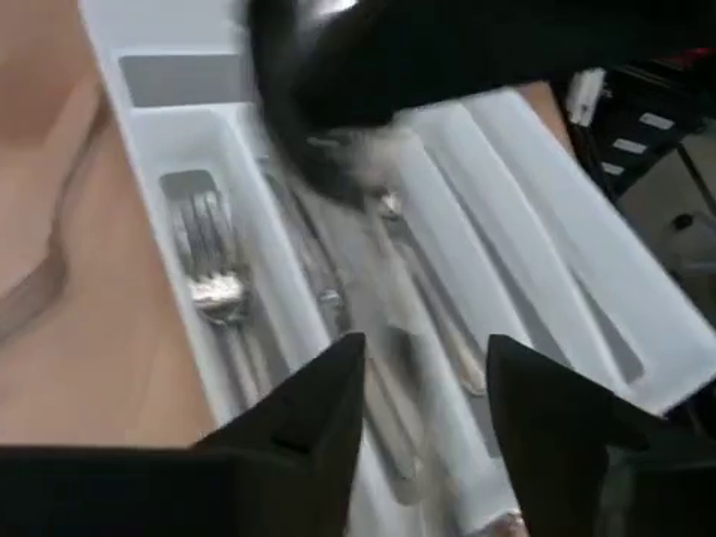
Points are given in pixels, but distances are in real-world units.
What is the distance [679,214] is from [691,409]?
2183mm

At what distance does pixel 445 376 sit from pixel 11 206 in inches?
10.07

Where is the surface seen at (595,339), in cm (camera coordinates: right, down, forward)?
(15.4, 4.6, 30.8)

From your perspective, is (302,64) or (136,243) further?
(136,243)

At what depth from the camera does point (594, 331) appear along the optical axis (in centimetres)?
31.0

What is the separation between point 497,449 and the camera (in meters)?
0.266

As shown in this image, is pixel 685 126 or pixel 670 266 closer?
pixel 685 126

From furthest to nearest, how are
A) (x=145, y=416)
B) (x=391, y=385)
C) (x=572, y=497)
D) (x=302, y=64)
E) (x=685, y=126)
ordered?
(x=685, y=126), (x=391, y=385), (x=145, y=416), (x=302, y=64), (x=572, y=497)

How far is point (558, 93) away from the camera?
53.2 centimetres

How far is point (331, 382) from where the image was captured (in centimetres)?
7.9

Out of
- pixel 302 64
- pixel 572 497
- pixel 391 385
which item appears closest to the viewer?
pixel 572 497

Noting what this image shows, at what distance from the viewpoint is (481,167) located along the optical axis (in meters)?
0.367

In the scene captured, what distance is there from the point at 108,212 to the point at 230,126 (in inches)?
3.45

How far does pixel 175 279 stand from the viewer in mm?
221

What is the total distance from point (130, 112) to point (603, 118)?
22.64 inches

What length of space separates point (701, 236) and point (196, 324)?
2.420m

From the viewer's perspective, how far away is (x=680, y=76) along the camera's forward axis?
610 mm

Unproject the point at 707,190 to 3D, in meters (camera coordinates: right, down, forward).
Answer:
(1.674, -0.374, 2.254)

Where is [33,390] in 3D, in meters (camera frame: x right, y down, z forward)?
(-0.149, 0.056, 0.222)

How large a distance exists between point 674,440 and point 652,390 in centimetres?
29.0

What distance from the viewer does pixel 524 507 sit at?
0.271 ft

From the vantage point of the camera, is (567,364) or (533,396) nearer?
(533,396)

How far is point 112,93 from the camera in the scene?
0.272 metres
